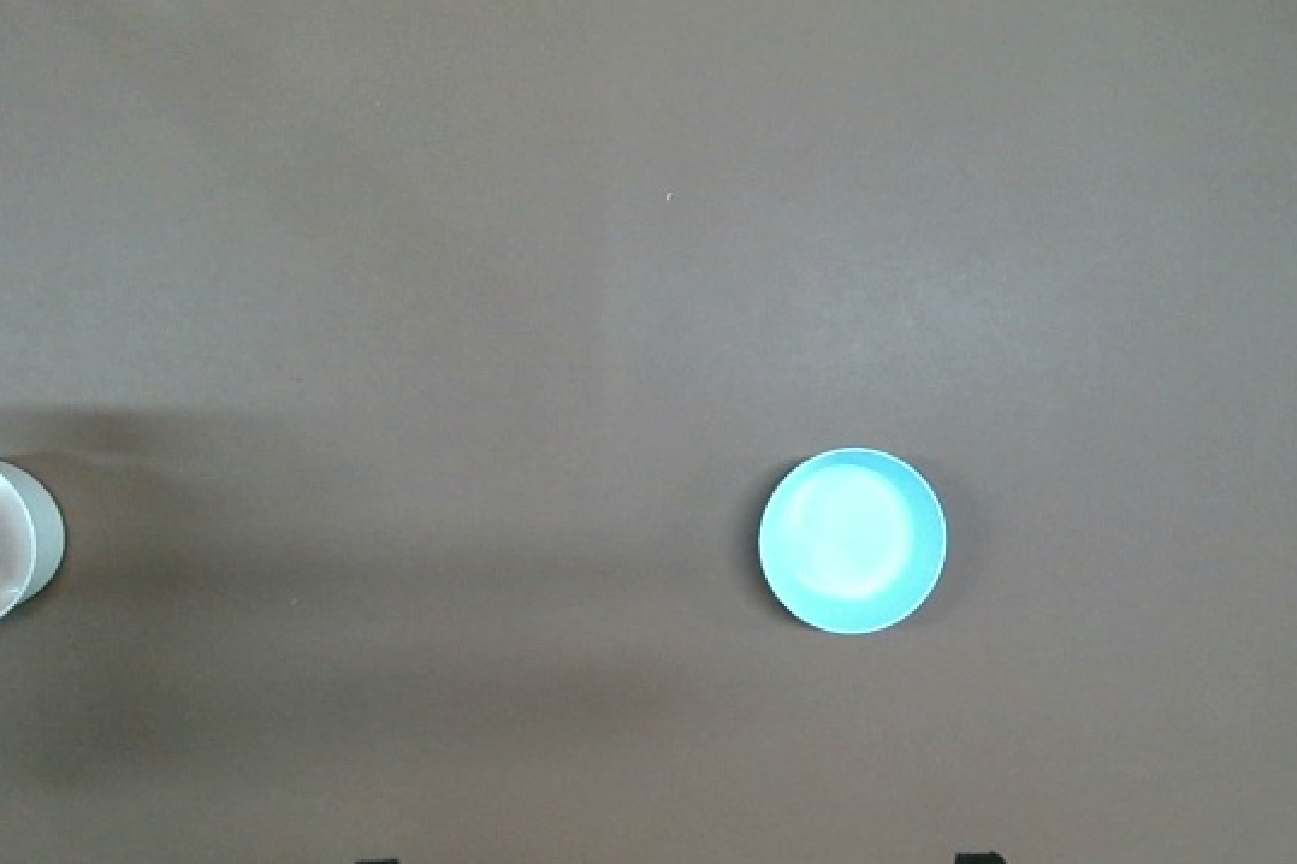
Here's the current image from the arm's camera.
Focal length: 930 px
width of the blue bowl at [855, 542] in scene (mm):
124
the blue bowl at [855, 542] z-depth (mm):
635
